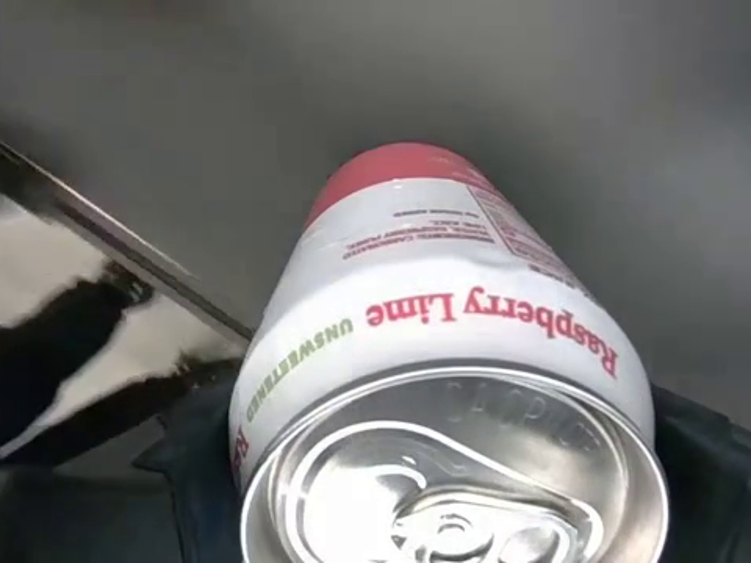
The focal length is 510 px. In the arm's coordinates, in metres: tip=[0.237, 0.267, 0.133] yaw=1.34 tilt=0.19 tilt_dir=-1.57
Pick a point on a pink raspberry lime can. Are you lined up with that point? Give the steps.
Pink raspberry lime can: pixel (448, 390)
Where the gripper would land: (426, 370)
Offset right in the picture ≈ 0.006 m
Offset up in the picture ≈ 0.024 m (measured parallel to the ground, though from here the point appears below the landing spot)
Picture right, in the arm's axes = (cos(yaw), sin(yaw)) = (cos(1.34), sin(1.34)) = (0.229, 0.973)
Picture up, in the arm's axes = (-sin(yaw), cos(yaw)) = (-0.973, 0.229)
Move = offset right · picture right + offset up · picture up = 0.006 · (0.229, 0.973) + 0.024 · (-0.973, 0.229) = (-0.022, 0.011) m
Goal = tip + move = (0.237, 0.267) + (-0.022, 0.011) = (0.215, 0.278) m
Distance to move = √((-0.022)² + 0.011²) = 0.025 m
Lined up (within 0.02 m)? 0.025 ≥ 0.02, so no
